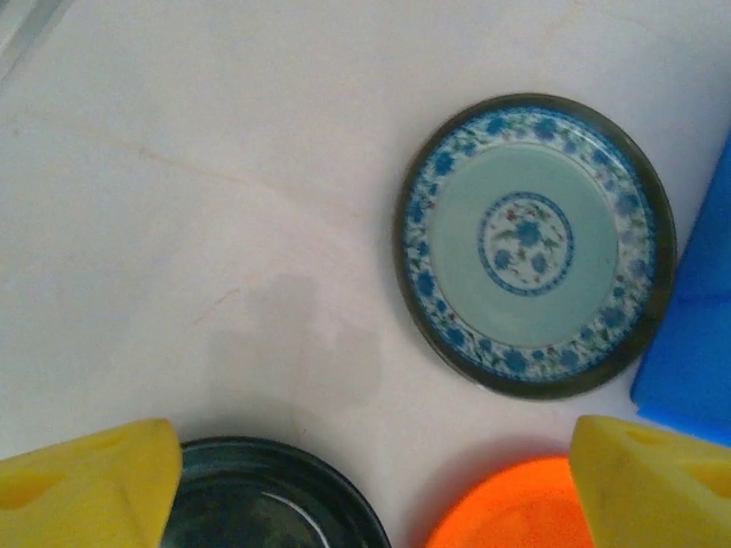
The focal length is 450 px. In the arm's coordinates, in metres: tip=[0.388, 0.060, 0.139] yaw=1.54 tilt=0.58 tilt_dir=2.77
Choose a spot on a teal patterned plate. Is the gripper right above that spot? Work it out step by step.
Teal patterned plate: pixel (536, 244)
Spot straight below the gripper: (319, 372)
Gap right in the picture ≈ 0.111 m
Gap up in the picture ≈ 0.060 m
Picture right, in the arm's axes = (cos(yaw), sin(yaw)) = (cos(1.54), sin(1.54)) = (0.031, 1.000)
Picture up, in the arm's axes = (-sin(yaw), cos(yaw)) = (-1.000, 0.031)
Move = gap right × picture right + gap up × picture up = 0.111 × (0.031, 1.000) + 0.060 × (-1.000, 0.031) = (-0.057, 0.113) m
Target = tip + move = (0.388, 0.060) + (-0.057, 0.113) = (0.331, 0.173) m
Distance to move = √((-0.057)² + 0.113²) = 0.127 m
Lined up (within 0.02 m)? 0.127 ≥ 0.02, so no
